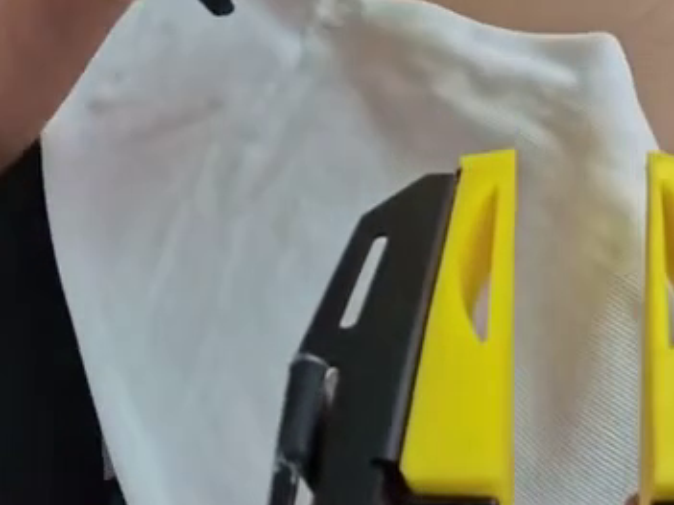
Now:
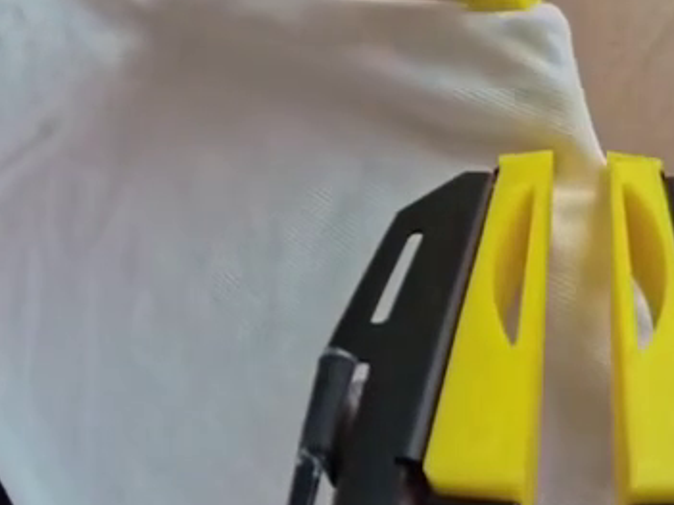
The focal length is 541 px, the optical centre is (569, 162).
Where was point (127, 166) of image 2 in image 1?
[290, 148]
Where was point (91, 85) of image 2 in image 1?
[263, 77]
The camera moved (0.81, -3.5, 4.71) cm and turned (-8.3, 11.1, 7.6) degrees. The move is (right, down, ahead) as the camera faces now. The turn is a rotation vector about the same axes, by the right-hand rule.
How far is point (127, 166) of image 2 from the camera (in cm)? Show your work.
Match in image 1: (290, 148)
Lens distortion: too large to triangulate
Depth ≈ 32.3 cm
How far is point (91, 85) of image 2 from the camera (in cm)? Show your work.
Match in image 1: (263, 77)
Lens distortion: too large to triangulate
Depth ≈ 35.1 cm
